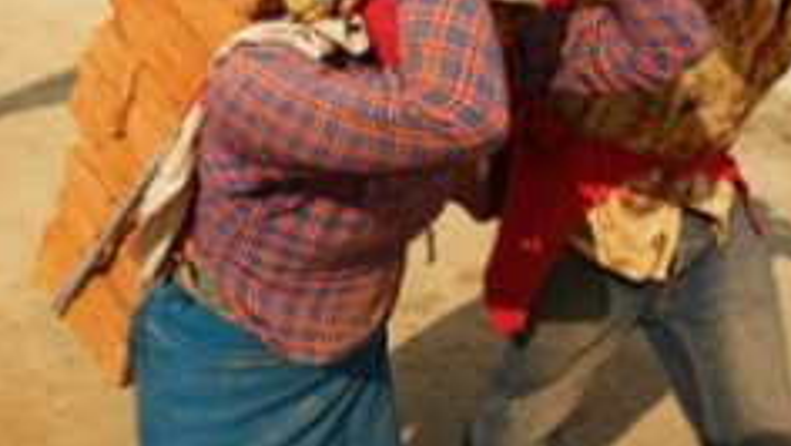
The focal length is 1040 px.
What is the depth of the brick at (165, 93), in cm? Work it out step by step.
Opposite edges: (131, 89), (199, 100)
Actual size ≈ 16.8 cm
Size in the image = √((199 − 131)² + (100 − 89)²) = 69 px
Distance from the camera = focal length × actual size ÷ size in the image = 1040 × 16.8 ÷ 69 = 253.2 cm
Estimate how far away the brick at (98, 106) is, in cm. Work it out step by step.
Opposite edges: (100, 75), (100, 139)
Actual size ≈ 17.6 cm
Size in the image = 139 − 75 = 64 px
Distance from the camera = focal length × actual size ÷ size in the image = 1040 × 17.6 ÷ 64 = 286.0 cm
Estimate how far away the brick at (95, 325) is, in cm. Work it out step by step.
Opposite edges: (60, 304), (130, 379)
Actual size ≈ 26.8 cm
Size in the image = √((130 − 60)² + (379 − 304)²) = 103 px
Distance from the camera = focal length × actual size ÷ size in the image = 1040 × 26.8 ÷ 103 = 270.6 cm
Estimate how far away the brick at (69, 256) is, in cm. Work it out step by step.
Opposite edges: (84, 217), (37, 288)
Actual size ≈ 25.6 cm
Size in the image = √((84 − 37)² + (288 − 217)²) = 85 px
Distance from the camera = focal length × actual size ÷ size in the image = 1040 × 25.6 ÷ 85 = 313.2 cm
